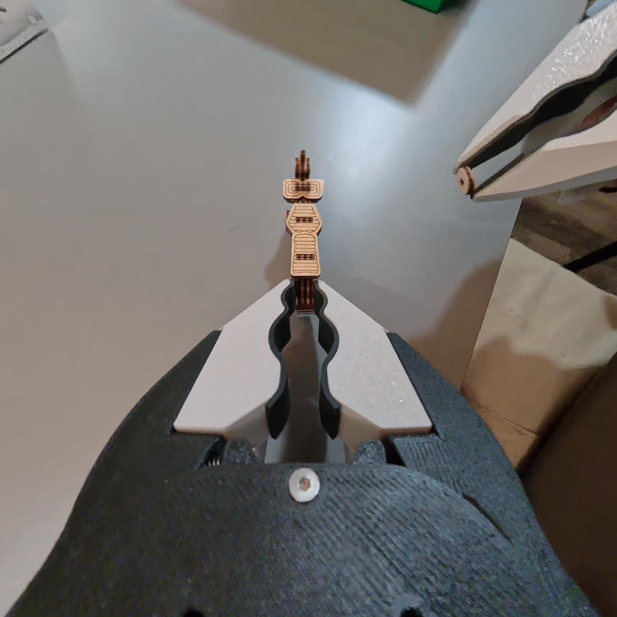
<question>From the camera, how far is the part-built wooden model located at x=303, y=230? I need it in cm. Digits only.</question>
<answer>13.7</answer>
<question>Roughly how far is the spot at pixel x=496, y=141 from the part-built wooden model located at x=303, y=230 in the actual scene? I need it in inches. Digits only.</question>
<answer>3.6</answer>
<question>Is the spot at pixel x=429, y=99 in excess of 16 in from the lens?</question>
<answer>no</answer>
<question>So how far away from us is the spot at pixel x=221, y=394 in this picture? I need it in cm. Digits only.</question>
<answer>7.2</answer>
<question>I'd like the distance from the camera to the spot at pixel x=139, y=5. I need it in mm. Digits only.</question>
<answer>242</answer>
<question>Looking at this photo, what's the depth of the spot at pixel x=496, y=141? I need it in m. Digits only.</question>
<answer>0.109</answer>
